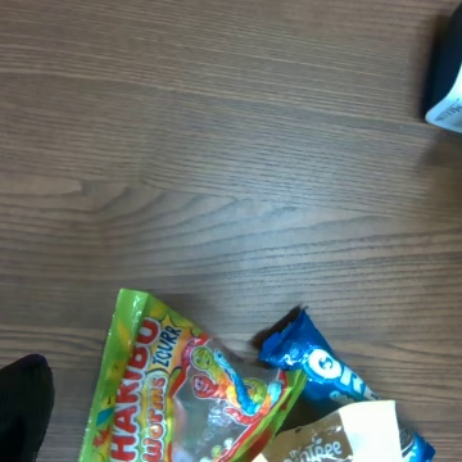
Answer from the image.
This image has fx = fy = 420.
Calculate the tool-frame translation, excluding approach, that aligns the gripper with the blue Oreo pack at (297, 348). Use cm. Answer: It's 2.6 centimeters to the right and 16.8 centimeters down.
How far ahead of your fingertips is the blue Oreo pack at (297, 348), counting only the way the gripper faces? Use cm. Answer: Roughly 20.0 centimeters.
